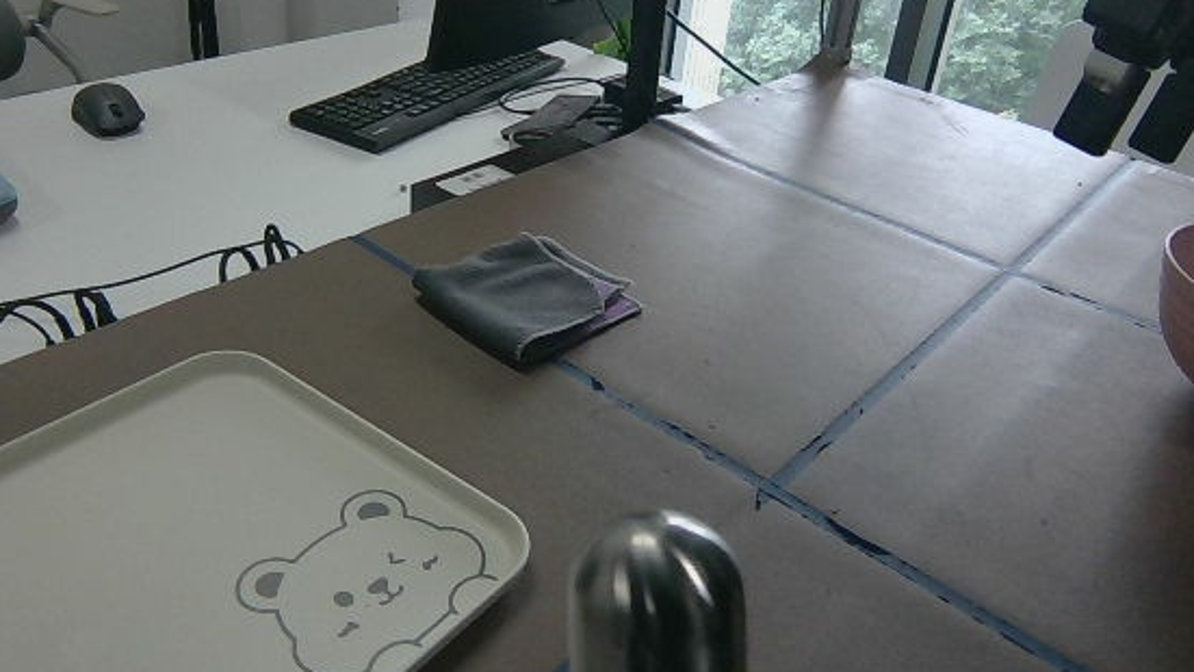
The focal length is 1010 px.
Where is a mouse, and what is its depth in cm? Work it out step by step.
Location: (107, 109)
Endpoints: (87, 130), (127, 90)
Apparent size = √((127 - 87)² + (130 - 90)²) = 57 px
Physical size ≈ 7.0 cm
Distance from the camera = focal length · physical size / apparent size = 1010 · 7.0 / 57 = 124.0 cm
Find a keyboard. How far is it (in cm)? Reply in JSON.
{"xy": [410, 100], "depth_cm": 131.1}
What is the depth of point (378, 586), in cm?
50.3
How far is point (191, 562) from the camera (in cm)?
50.5
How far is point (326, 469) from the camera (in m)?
0.57
